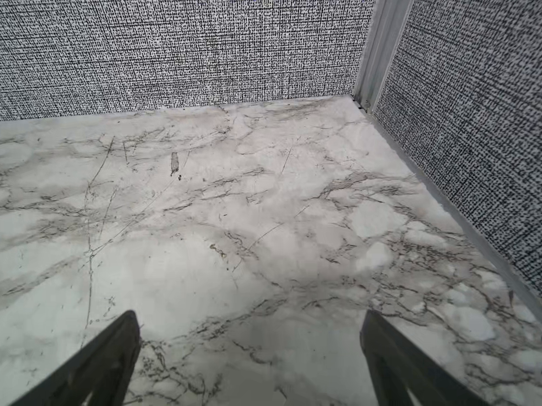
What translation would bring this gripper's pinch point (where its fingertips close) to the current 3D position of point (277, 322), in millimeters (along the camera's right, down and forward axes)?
(13, 35, 75)

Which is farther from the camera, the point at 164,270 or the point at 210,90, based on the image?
the point at 210,90

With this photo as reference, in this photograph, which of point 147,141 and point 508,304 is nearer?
point 508,304

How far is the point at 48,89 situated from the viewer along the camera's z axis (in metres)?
0.359

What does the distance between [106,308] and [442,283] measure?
267mm

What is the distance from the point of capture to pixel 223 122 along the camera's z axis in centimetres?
34.8

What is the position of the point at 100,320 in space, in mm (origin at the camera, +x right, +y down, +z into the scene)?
(-129, 83, 164)

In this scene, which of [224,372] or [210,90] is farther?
[210,90]

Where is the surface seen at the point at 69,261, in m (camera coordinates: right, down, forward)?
(-0.182, 0.049, 0.192)

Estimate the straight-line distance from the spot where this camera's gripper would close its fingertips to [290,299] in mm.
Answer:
92

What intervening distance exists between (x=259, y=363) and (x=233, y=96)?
401 mm

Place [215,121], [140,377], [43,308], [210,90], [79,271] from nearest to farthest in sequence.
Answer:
[140,377] → [43,308] → [79,271] → [215,121] → [210,90]

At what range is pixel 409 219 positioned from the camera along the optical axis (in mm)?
238

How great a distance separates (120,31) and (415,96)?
18.41 inches

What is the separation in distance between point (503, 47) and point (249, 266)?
1.070 ft

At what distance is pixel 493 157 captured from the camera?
0.268 meters

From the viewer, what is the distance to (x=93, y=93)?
1.235ft

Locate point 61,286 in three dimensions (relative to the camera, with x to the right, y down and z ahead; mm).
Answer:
(-175, 65, 177)

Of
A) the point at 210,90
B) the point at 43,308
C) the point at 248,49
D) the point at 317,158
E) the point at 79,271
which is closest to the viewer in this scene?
the point at 43,308

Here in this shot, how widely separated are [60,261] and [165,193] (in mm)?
108

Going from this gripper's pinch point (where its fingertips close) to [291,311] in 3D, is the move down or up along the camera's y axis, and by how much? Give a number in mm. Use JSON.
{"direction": "down", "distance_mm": 29}

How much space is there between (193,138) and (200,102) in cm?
13.6

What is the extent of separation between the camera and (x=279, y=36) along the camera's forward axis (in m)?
0.376

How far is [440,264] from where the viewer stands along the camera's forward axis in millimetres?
208

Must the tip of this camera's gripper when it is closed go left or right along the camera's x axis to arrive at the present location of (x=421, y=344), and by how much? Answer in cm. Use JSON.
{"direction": "right", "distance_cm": 11.1}

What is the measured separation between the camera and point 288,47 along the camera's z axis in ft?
1.277

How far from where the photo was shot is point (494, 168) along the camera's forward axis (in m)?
0.268
